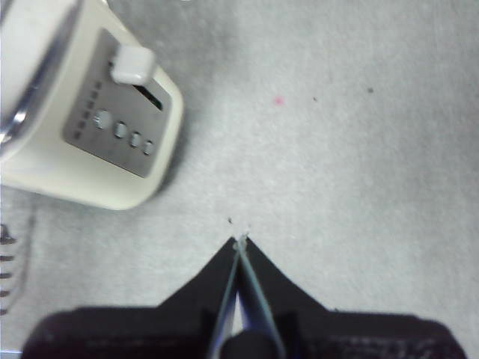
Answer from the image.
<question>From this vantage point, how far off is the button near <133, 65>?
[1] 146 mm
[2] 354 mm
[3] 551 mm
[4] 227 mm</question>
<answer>4</answer>
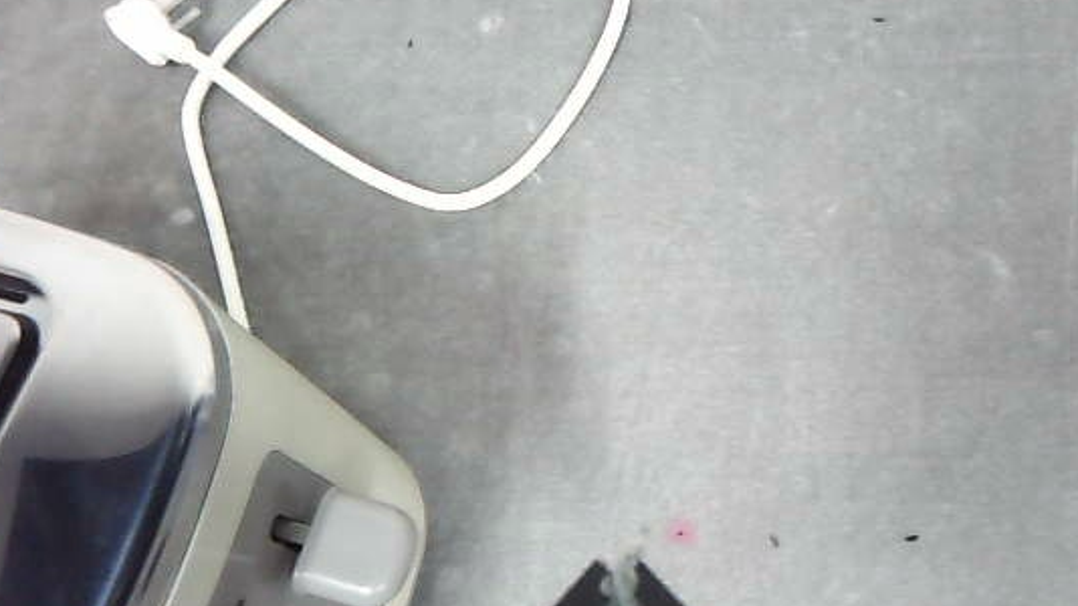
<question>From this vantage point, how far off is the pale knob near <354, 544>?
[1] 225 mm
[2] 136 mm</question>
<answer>1</answer>
